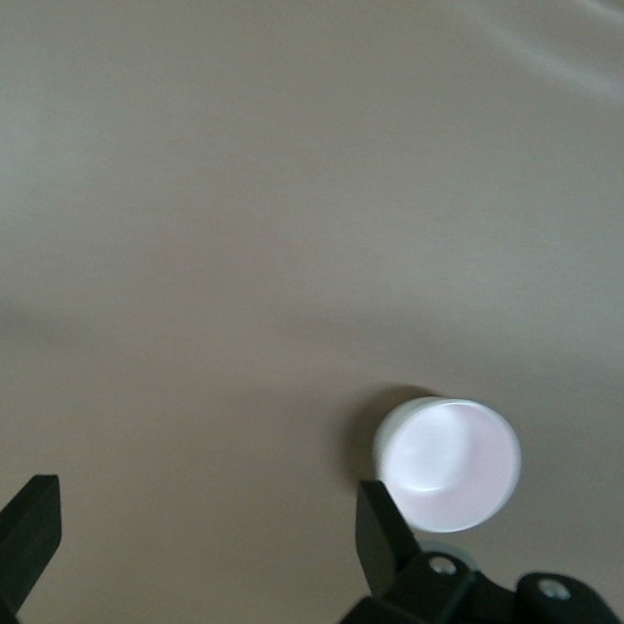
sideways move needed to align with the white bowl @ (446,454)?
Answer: 198mm to the right
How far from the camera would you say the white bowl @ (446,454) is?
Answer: about 457mm
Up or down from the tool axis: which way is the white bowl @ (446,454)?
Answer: down
